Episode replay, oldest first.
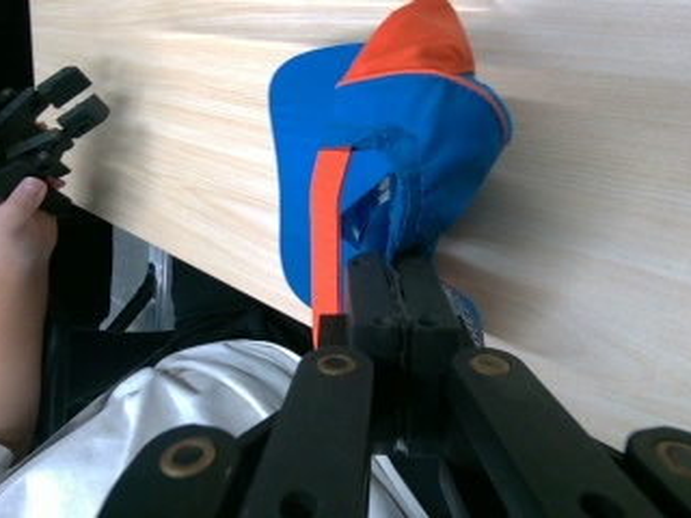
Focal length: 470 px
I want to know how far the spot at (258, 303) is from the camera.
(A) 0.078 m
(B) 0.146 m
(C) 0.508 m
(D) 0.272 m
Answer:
C
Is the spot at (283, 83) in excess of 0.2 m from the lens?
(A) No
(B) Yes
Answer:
B
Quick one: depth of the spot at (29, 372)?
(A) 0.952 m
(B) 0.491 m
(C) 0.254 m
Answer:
B
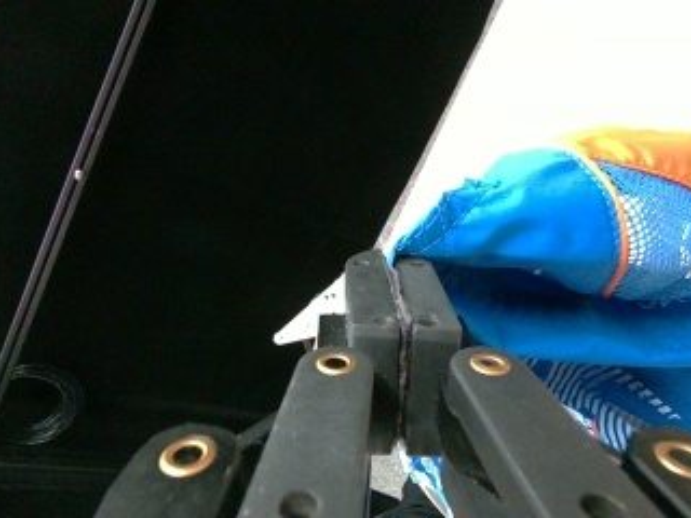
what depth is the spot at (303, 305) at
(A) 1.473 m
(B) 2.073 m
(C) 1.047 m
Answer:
A
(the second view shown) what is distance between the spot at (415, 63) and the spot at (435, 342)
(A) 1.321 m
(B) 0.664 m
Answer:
A
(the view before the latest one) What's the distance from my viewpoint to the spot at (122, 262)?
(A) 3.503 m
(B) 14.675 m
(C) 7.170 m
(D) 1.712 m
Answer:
D
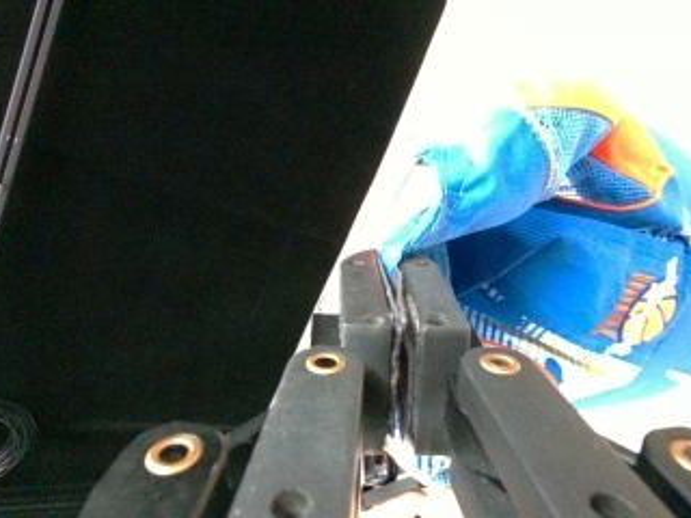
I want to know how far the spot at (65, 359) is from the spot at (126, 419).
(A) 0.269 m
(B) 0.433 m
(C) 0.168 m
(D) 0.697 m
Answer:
A
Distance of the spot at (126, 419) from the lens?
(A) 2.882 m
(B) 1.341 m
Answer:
B
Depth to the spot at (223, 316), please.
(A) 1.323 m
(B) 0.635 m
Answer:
A
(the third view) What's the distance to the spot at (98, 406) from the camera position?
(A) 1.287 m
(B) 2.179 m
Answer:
A
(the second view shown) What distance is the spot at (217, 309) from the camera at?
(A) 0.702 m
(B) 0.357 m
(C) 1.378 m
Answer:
C
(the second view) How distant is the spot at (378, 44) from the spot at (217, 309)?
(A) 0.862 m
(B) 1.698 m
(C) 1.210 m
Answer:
A
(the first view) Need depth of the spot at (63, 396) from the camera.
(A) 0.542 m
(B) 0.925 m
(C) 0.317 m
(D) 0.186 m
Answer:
A
